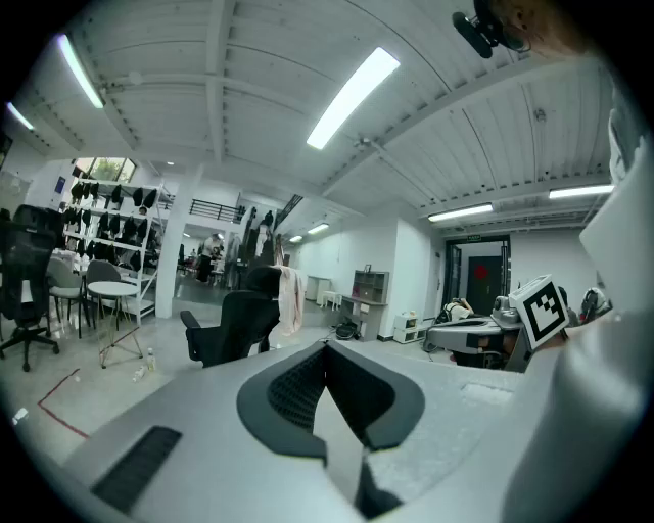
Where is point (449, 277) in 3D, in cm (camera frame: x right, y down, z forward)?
(370.8, 47.2, 396.1)

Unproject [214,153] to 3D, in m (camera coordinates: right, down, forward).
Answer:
(-1.993, -1.916, 2.030)

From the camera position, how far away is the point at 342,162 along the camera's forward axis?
2233mm

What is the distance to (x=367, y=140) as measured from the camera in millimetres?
1359

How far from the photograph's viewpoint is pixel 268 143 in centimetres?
191.8

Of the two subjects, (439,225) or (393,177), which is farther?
(439,225)

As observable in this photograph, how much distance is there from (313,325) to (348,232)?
2.54 meters

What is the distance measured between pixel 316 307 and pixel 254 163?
3318 millimetres

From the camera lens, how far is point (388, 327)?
2709 millimetres

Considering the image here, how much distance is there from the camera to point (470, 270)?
4002mm

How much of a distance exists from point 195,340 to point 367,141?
7.361ft

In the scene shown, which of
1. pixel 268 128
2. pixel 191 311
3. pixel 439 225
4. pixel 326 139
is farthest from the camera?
pixel 439 225

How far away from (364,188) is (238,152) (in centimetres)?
240.7

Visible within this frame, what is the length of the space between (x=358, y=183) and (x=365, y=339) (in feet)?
9.60

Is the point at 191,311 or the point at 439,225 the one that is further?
the point at 439,225

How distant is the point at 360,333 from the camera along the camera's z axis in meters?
2.70

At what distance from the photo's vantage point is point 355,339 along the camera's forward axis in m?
2.71

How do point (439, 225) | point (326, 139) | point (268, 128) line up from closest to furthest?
1. point (326, 139)
2. point (268, 128)
3. point (439, 225)

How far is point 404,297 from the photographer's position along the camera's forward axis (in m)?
2.92

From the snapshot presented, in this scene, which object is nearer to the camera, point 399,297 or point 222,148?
point 222,148

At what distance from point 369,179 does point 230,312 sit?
2.83 m

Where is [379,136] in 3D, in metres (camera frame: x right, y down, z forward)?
(0.672, -1.606, 1.593)

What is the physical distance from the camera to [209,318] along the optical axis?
2199mm
